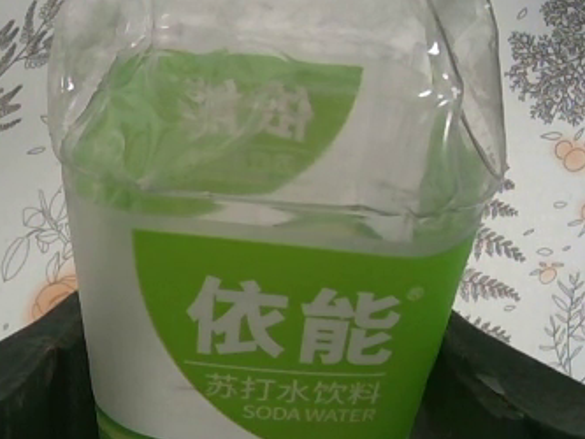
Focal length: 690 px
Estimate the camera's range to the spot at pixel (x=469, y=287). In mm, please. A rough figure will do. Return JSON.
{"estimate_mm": 311}
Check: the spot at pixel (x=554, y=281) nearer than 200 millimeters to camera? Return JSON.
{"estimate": false}
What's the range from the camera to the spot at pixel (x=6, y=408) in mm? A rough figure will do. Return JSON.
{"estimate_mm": 77}
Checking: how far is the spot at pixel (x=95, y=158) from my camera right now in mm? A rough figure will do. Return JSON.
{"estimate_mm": 85}
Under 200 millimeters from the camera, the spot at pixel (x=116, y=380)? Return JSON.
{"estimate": true}
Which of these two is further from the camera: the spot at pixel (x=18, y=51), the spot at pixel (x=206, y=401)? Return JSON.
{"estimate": "spot at pixel (x=18, y=51)"}
